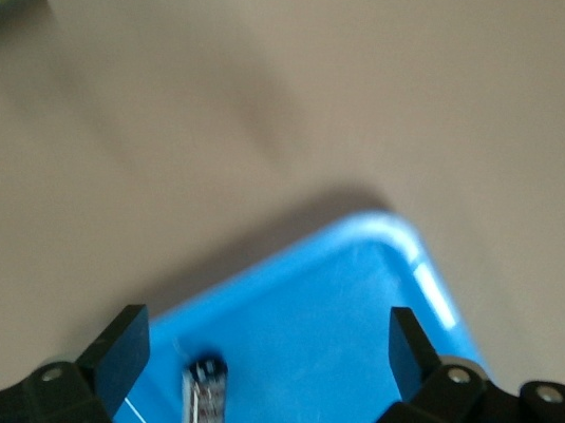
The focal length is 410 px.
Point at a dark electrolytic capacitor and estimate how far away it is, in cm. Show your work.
Pixel: (205, 376)
Edge pixels: (183, 389), (225, 389)
Size in the image = 225 - 183 = 42 px
Actual size ~ 2.8 cm
Distance = focal length * actual size / size in the image = 410 * 2.8 / 42 = 27.3 cm
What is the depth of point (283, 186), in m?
0.266
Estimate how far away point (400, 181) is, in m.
0.269
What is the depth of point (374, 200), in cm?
27.1
